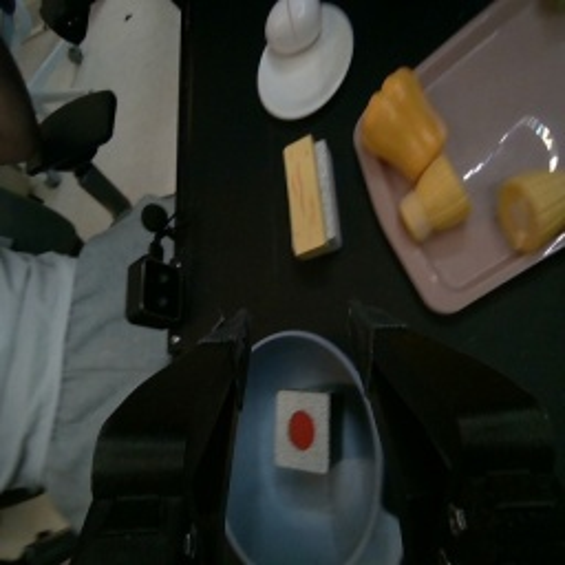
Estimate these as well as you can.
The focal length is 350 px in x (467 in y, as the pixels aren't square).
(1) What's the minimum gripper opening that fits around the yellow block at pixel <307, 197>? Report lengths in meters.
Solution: It's about 0.039 m across.
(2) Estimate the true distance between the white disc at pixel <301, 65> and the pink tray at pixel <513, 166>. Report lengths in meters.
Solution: Somewhere around 0.208 m.
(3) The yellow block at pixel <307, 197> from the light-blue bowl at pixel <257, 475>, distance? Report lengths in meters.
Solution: They're about 0.174 m apart.
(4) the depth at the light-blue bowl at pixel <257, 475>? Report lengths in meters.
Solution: It's roughly 0.275 m from the lens.
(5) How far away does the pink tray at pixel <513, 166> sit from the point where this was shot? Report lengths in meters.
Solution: It's about 0.251 m away.
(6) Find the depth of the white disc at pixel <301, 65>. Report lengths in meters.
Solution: It's roughly 0.353 m from the lens.
